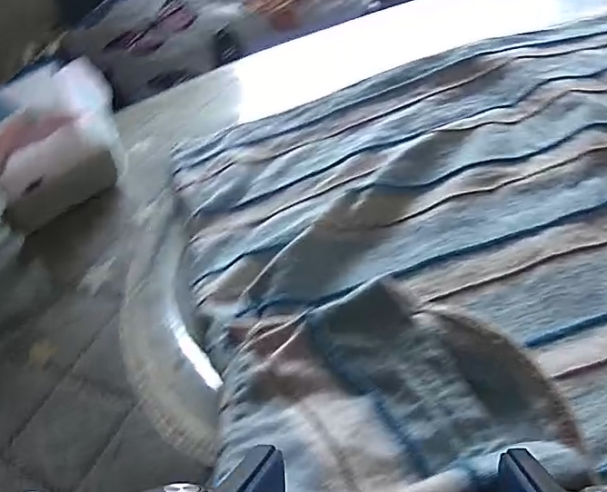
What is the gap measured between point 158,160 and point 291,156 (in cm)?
11.8

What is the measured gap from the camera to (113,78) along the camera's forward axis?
151.4 centimetres

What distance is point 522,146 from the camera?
35.0cm

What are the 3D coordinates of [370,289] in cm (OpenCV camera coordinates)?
(2.5, 1.6, 25.1)

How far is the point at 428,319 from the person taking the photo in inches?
9.22

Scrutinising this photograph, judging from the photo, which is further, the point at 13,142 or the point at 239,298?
the point at 13,142

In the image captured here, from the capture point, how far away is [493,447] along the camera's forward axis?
0.610 ft

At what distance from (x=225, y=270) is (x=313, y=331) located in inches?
3.57

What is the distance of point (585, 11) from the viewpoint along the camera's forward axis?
1.644ft

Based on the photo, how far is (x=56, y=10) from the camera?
182.8 cm

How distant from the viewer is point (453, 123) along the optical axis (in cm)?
38.9

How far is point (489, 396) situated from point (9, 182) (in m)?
0.366

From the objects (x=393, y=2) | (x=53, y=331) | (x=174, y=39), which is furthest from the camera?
(x=393, y=2)

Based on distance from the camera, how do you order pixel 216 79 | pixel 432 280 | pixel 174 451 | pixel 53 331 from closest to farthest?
1. pixel 174 451
2. pixel 432 280
3. pixel 53 331
4. pixel 216 79

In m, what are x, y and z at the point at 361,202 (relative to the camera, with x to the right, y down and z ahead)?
(0.028, -0.021, 0.335)

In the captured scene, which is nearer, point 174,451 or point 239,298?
point 174,451

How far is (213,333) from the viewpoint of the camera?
28.9 centimetres

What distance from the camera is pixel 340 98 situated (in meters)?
0.463

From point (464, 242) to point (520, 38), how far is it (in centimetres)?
24.3

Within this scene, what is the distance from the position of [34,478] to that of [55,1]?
1837 millimetres

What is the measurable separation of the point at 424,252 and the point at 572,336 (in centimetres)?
8.7

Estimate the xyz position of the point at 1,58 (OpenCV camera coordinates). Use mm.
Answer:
(-919, -570, 1847)

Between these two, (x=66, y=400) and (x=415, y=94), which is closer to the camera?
(x=66, y=400)
